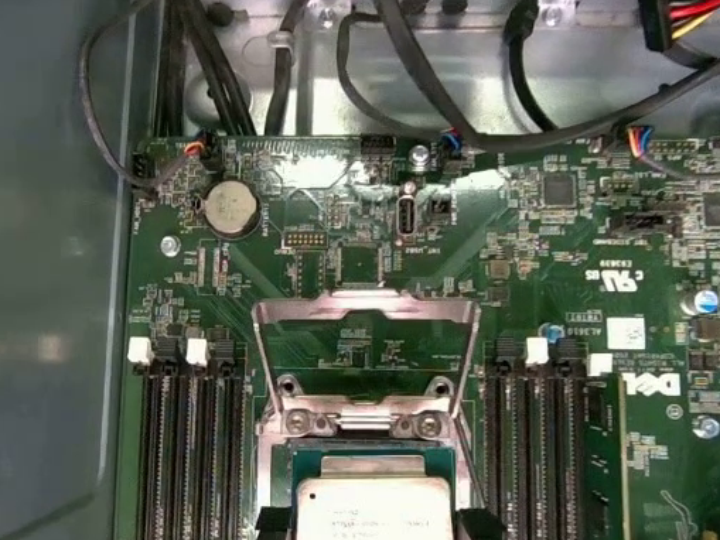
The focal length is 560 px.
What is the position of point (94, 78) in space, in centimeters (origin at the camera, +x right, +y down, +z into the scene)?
(-9.1, -6.5, 18.8)

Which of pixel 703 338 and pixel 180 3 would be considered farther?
pixel 180 3

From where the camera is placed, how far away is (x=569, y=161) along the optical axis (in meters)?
0.216

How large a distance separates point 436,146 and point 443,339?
0.074 meters

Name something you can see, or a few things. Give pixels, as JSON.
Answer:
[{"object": "cpu cover", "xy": [364, 308]}]

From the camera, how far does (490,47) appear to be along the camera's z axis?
23.8 cm

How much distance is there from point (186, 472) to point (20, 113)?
12.8cm

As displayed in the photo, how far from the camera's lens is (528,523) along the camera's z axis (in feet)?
0.630

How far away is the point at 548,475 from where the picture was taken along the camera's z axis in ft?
0.635

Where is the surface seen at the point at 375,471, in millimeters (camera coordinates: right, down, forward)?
(4, 56, 155)

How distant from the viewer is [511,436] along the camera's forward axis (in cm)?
19.6

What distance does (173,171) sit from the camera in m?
0.199

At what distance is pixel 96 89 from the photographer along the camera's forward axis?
7.49 inches

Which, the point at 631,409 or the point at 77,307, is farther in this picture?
the point at 631,409

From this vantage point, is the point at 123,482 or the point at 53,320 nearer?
the point at 53,320

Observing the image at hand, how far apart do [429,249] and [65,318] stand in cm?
12.7

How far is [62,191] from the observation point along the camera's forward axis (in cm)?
17.0

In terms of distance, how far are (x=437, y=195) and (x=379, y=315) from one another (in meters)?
0.050
